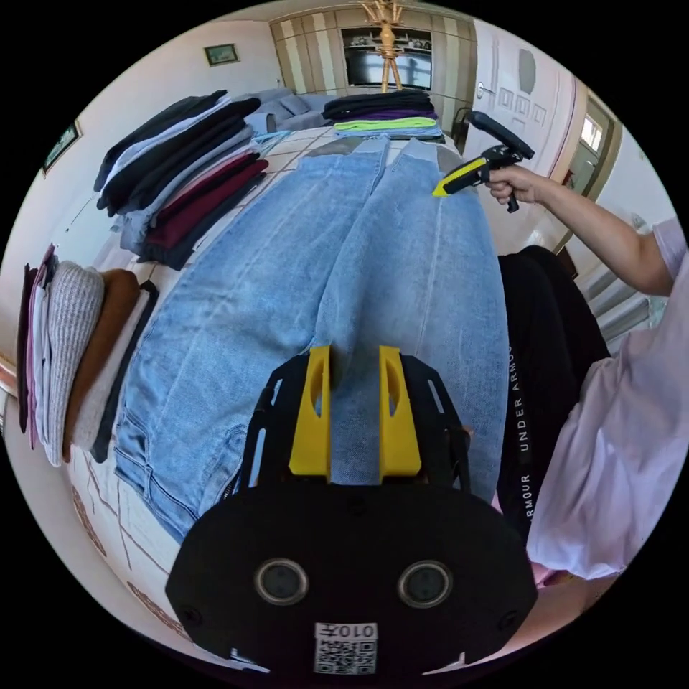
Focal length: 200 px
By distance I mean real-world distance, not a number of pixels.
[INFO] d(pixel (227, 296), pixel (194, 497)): 283 mm
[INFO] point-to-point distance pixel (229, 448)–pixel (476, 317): 339 mm
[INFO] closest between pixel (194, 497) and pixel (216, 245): pixel (194, 497)
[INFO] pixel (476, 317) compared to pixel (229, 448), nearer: pixel (229, 448)
